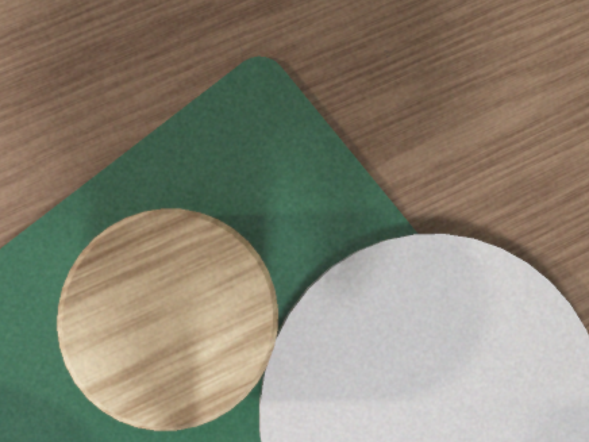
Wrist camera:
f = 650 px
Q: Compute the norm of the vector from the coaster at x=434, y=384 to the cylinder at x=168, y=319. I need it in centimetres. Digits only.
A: 8.3
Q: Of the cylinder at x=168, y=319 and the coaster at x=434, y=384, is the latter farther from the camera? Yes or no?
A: yes
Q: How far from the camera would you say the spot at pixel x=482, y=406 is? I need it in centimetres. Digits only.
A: 19.1
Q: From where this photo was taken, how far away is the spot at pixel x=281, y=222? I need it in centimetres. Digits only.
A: 19.0
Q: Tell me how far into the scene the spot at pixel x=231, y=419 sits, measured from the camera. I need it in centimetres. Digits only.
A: 18.5
